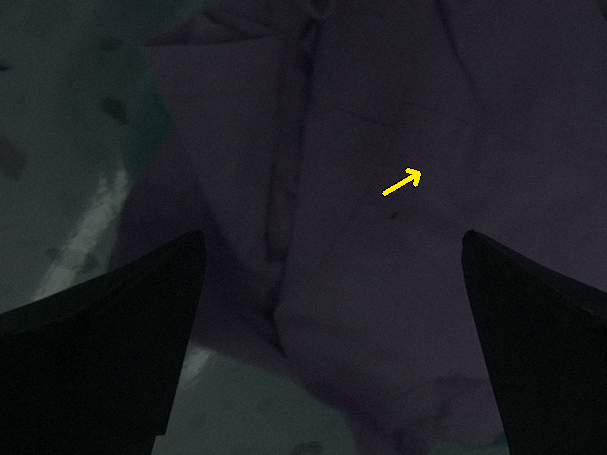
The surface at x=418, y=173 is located 58 millimeters from the end effector's fingertips.
